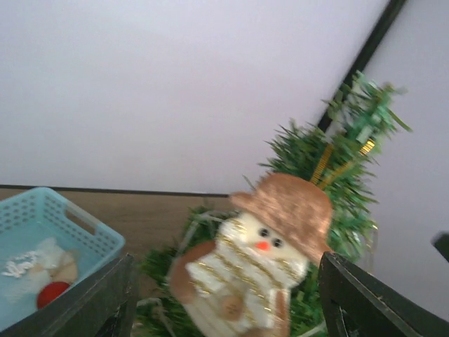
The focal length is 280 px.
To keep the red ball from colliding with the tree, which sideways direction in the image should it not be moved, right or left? right
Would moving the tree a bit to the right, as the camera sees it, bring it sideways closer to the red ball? no
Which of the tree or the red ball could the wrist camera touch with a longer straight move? the red ball
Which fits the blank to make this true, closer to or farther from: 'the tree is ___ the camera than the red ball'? closer to
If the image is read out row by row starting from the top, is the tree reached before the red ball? yes
